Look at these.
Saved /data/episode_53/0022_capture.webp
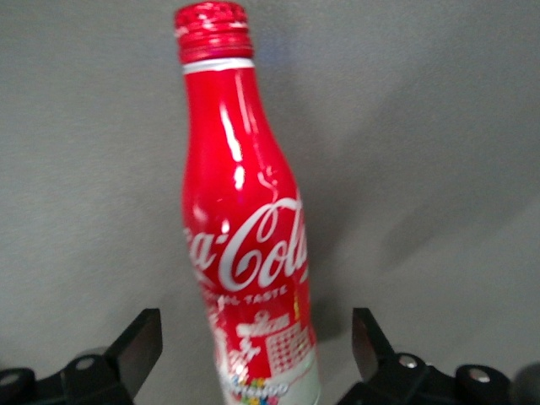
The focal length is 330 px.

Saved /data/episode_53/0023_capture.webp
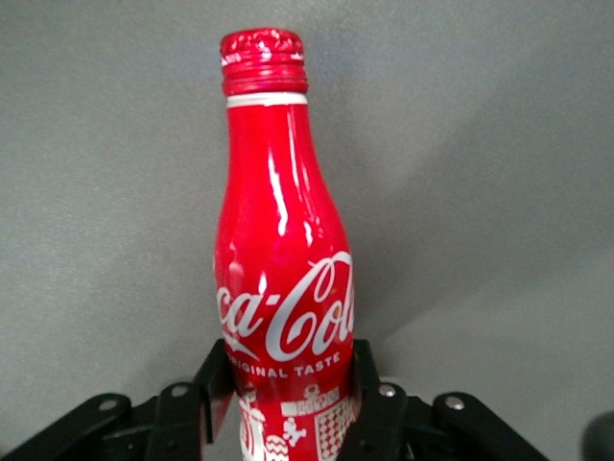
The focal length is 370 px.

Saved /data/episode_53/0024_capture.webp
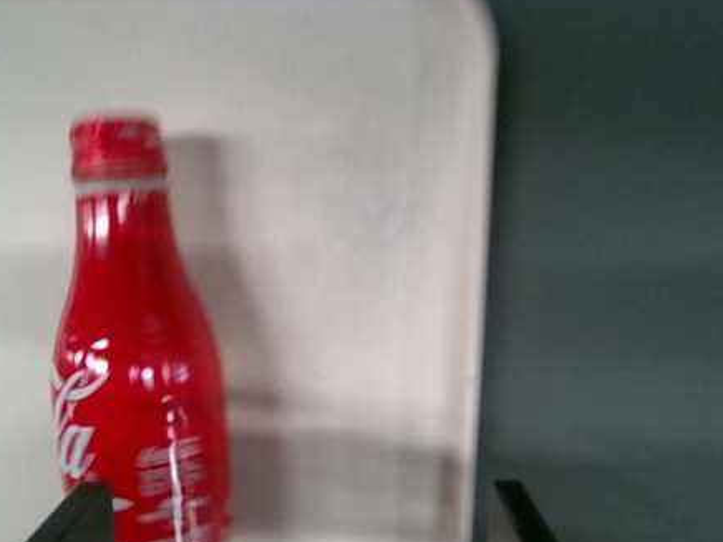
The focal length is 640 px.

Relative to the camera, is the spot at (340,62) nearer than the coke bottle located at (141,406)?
No.
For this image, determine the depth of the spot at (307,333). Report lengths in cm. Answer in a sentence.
Its depth is about 23.3 cm.
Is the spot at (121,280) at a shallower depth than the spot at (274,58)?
Yes.
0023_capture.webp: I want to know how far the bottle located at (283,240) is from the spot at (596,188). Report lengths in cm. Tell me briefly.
~15.4 cm
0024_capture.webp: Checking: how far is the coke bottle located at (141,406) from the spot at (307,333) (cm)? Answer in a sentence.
My estimate is 7.0 cm.
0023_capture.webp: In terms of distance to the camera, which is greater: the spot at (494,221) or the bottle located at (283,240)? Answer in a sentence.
The spot at (494,221) is the farther one.
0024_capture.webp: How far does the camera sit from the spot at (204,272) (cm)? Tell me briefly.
23.4 cm from the camera.
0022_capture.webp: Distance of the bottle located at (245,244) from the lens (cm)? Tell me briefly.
Maybe 11.3 cm.
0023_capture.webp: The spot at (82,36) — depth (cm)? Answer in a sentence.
It's roughly 14.3 cm from the lens.
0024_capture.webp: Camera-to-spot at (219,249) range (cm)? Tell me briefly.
23.3 cm.
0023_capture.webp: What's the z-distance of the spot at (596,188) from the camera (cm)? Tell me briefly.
Maybe 16.9 cm.
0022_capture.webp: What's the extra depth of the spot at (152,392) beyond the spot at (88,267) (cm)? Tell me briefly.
Estimated 2.7 cm.
